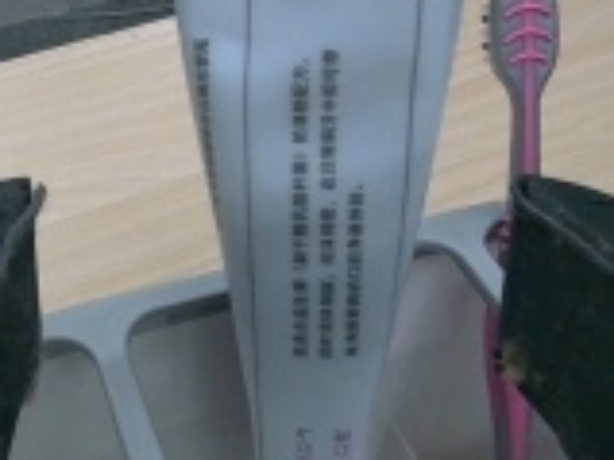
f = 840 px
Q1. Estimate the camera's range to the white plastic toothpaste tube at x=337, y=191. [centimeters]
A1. Approximately 11.6 centimetres.

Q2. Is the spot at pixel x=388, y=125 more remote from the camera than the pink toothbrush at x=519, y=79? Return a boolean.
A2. False

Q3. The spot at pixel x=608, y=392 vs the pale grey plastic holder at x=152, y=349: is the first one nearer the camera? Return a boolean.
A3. True

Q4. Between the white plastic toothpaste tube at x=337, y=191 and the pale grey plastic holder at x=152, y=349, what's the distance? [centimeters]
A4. Approximately 6.4 centimetres.

